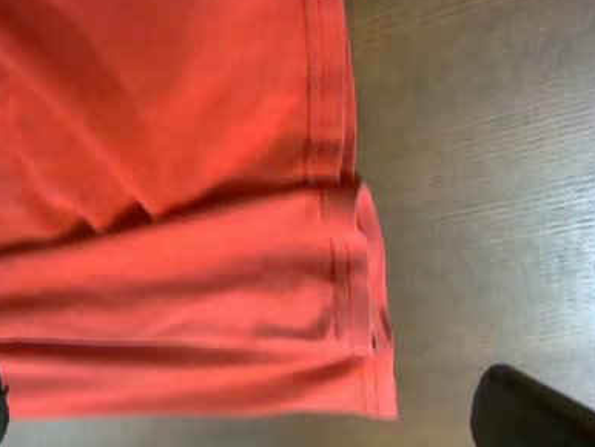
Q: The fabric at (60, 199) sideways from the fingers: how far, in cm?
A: 9.2 to the left
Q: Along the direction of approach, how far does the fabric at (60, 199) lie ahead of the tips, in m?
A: 0.160
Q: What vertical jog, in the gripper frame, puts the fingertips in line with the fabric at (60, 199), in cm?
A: 3.2 down
